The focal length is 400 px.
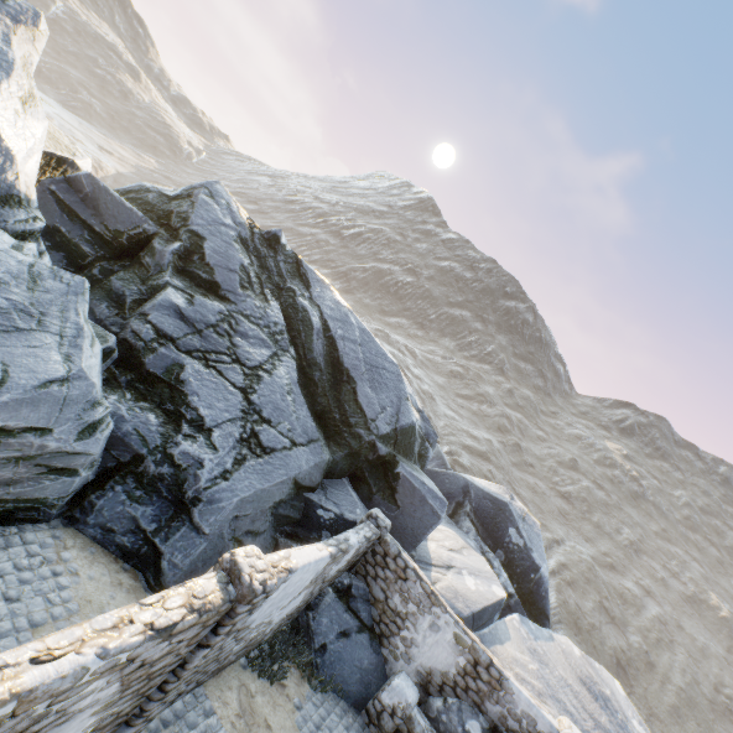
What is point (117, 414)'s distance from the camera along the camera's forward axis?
8.46 m

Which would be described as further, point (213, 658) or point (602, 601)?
point (602, 601)

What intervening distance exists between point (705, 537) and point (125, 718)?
9455 cm

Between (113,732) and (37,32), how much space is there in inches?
661

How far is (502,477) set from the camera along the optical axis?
42410 mm

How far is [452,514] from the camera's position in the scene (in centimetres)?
1885

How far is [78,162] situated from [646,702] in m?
46.6

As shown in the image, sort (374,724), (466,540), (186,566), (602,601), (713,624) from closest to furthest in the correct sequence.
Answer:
(186,566)
(374,724)
(466,540)
(602,601)
(713,624)

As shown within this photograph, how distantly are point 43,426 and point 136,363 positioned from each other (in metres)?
3.34

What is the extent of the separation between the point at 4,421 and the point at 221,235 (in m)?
9.01

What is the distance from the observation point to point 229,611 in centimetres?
525

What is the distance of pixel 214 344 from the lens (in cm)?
1068

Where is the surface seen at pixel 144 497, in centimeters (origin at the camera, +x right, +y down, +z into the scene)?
(-465, 274, 841)

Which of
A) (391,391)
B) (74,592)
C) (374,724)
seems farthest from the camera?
(391,391)

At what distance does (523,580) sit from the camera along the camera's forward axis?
57.6 feet

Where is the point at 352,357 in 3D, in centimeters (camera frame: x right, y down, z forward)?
(-51, -34, 1453)

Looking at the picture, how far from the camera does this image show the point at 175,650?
4.83 metres

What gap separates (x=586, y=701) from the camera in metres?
13.1

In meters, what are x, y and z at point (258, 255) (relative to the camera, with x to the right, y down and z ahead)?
(-3.95, -4.05, 14.51)

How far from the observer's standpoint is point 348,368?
1411 centimetres

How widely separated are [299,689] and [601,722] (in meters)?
10.8

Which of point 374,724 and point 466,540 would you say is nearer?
point 374,724

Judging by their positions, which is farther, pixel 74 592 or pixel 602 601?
pixel 602 601
